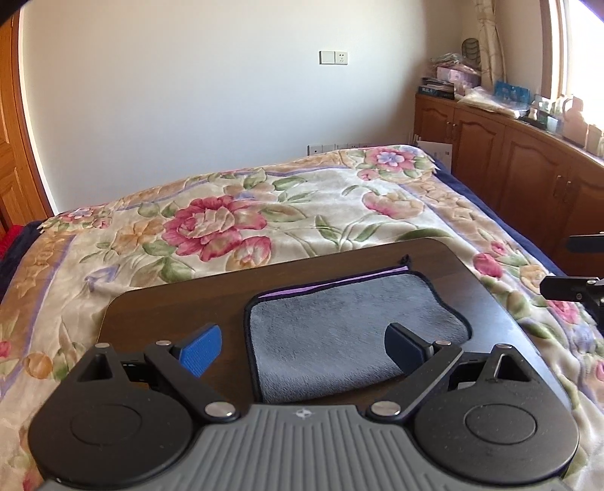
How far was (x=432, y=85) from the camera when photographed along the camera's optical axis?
54.44 inches

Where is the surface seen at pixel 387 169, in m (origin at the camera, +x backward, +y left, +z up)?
(-0.878, -0.274, 0.308)

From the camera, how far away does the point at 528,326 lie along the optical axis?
0.36 meters

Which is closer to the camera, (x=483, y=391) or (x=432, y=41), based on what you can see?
(x=483, y=391)

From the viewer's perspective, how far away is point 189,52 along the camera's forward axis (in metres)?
1.10

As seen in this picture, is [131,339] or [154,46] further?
[154,46]

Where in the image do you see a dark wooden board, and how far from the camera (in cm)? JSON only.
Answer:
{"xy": [170, 306], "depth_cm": 42.8}

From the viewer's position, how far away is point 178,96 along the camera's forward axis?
1.23 meters

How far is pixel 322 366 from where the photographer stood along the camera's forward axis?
1.062 feet

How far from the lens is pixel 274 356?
33.8cm

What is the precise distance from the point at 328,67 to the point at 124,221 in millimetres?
1371

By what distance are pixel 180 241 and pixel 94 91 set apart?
134.2 centimetres

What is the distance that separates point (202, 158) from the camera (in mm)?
1480

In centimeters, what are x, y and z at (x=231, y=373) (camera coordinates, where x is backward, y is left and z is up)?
(-33.2, 9.5, -14.3)

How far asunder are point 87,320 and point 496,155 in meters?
1.65

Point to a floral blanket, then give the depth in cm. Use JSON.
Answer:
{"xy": [264, 212], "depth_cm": 69.6}

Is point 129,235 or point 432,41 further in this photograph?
point 432,41

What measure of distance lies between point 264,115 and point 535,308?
1542 millimetres

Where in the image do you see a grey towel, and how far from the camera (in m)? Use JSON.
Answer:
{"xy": [347, 332], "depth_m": 0.372}

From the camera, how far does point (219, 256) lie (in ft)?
1.84
